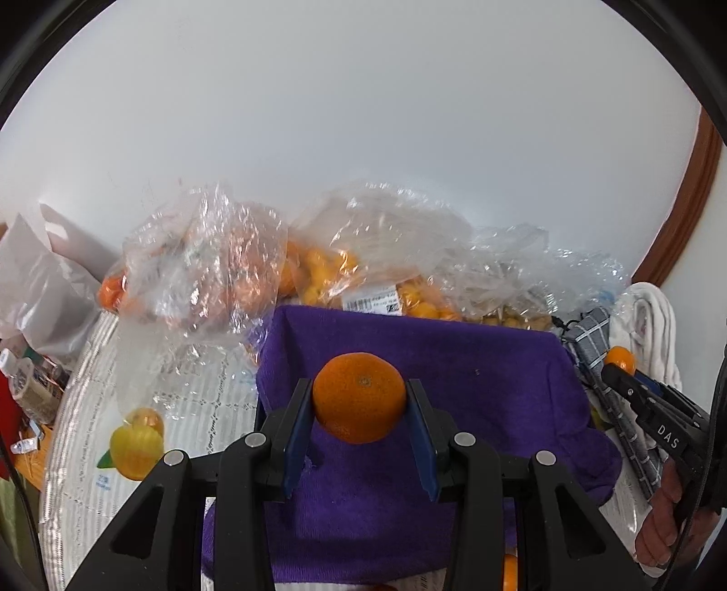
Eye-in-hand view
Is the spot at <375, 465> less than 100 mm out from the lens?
No
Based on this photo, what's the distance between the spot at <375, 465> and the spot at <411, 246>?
approx 205 mm
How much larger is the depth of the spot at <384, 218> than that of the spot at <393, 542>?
115 mm, approximately.
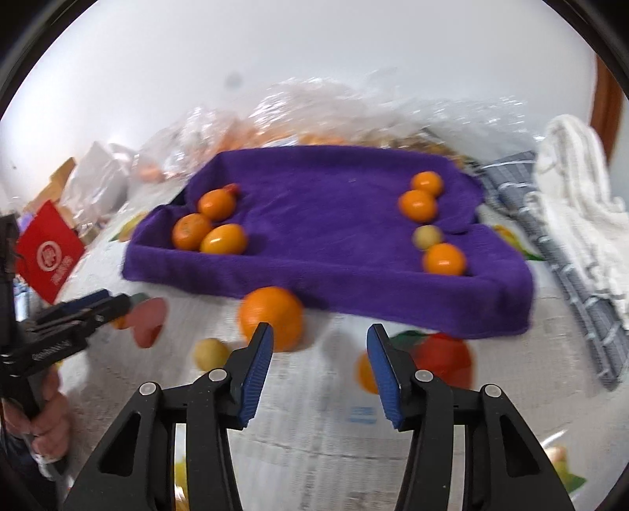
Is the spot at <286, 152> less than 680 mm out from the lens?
Yes
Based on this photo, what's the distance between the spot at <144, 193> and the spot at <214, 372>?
approx 437 mm
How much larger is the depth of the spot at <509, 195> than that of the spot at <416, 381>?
141 mm, approximately.
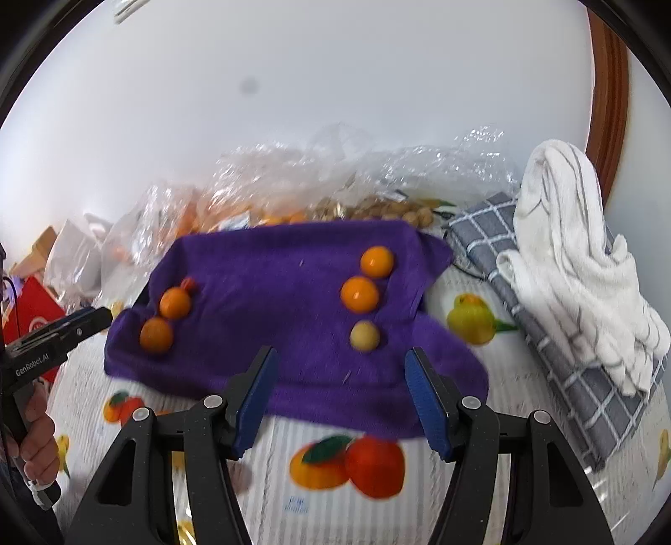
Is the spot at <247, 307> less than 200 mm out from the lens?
No
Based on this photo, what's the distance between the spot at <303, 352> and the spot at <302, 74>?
approx 356 mm
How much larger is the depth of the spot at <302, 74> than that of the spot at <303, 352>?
49 mm, approximately.
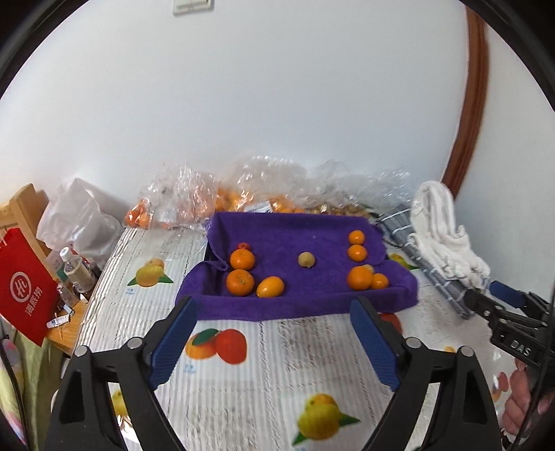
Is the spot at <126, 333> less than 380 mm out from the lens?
Yes
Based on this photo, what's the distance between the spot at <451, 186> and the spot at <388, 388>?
approx 675 mm
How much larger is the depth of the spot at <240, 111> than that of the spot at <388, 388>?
197 mm, approximately.
